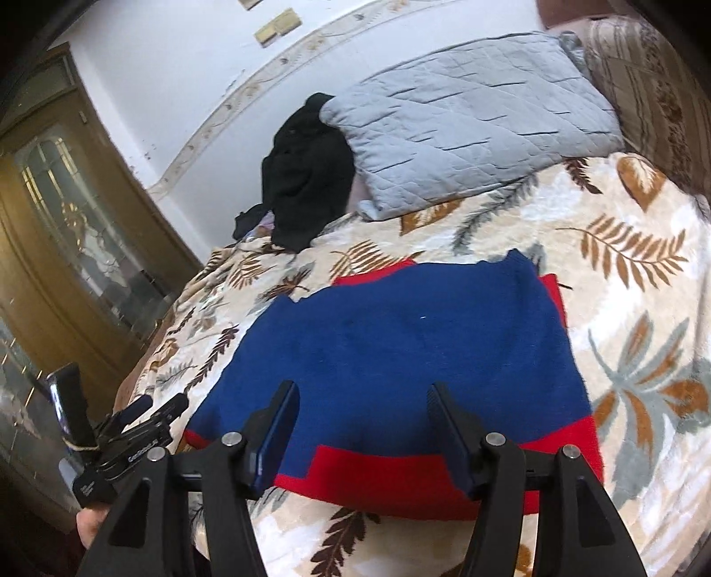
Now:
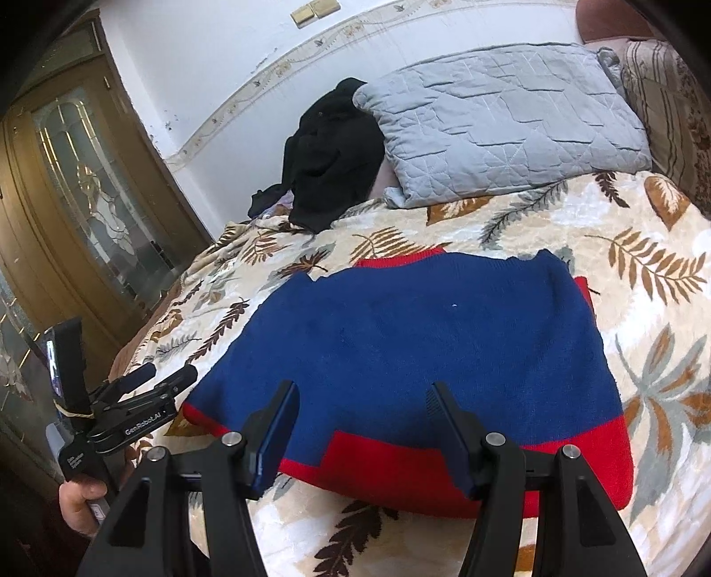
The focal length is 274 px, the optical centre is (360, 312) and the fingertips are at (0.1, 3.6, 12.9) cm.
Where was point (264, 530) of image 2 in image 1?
[265, 539]
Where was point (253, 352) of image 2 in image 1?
[243, 376]
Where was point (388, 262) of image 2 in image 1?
[363, 278]
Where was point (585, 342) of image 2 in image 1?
[551, 342]
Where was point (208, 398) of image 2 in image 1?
[206, 423]
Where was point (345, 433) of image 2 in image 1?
[328, 447]
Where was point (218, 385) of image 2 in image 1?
[214, 410]
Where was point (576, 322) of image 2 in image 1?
[541, 322]
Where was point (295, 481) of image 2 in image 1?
[289, 494]
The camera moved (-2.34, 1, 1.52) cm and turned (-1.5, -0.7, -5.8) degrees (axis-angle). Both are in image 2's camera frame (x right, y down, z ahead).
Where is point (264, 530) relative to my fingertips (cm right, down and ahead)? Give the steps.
In image 1: (265, 539)
Lens distortion: too large to triangulate
Depth ≈ 15.8 cm
Right of the camera ≈ -7.8 cm
Down from the camera ≈ 17.7 cm
From the fingertips = (right, down, depth) - fingertips = (-7.8, 17.7, 15.8) - (0.1, 3.6, 12.9) = (-7.9, 14.1, 2.9) cm
Between the fingers? no
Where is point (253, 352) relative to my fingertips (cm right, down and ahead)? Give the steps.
In image 1: (243, 376)
Lens distortion: too large to triangulate
Depth ≈ 30.1 cm
Right of the camera ≈ -12.6 cm
Down from the camera ≈ 4.7 cm
From the fingertips = (right, down, depth) - fingertips = (-12.6, 4.7, 30.1) - (0.1, 3.6, 12.9) = (-12.7, 1.1, 17.2) cm
Between the fingers? no
